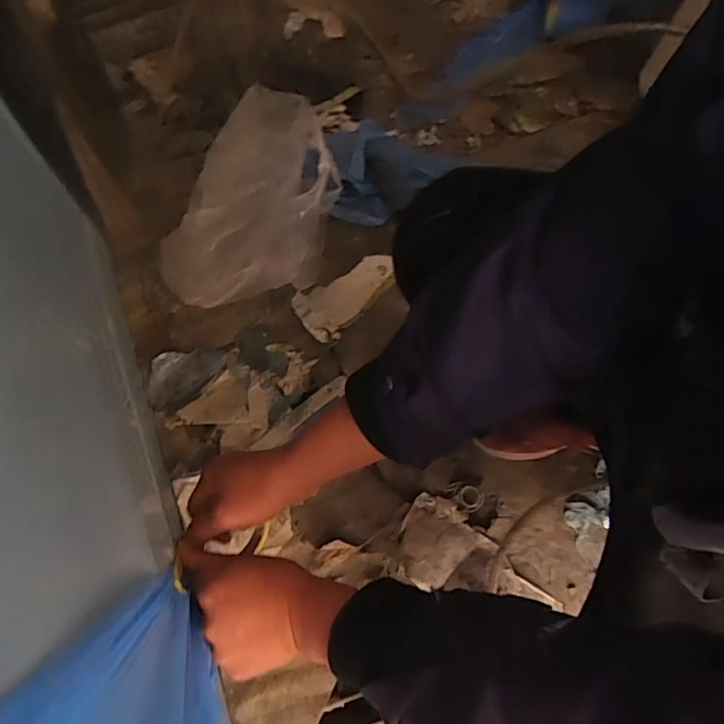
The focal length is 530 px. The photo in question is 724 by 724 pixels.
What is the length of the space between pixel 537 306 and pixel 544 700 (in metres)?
0.23

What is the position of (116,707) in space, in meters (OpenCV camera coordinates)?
(-0.127, 0.179, 0.255)

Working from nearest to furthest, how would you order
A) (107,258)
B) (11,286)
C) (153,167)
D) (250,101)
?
(11,286) < (107,258) < (250,101) < (153,167)

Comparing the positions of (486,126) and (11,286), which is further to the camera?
(486,126)

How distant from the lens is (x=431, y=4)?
1.00 metres

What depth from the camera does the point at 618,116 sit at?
936 mm

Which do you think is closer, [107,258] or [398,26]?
[107,258]

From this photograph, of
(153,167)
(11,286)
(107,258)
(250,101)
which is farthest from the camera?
(153,167)

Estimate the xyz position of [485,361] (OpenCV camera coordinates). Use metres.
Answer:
(0.081, 0.001, 0.359)

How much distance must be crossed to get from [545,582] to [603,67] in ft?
2.81

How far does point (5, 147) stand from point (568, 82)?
889 mm

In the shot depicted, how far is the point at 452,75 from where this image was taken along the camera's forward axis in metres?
0.96

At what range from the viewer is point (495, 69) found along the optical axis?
0.97 meters

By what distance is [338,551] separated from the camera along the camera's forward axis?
71.5 centimetres

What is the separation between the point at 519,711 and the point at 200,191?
0.63m

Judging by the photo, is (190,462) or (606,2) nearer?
(190,462)

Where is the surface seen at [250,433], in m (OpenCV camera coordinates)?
(-0.164, 0.107, 0.757)

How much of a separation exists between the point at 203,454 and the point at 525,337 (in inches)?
21.35

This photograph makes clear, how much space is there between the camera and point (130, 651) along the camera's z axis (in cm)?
28.4

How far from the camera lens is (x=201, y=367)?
0.79 m

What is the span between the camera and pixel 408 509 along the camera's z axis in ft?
2.43

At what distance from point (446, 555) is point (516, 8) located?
96.2 centimetres

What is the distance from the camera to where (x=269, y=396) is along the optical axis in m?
0.77
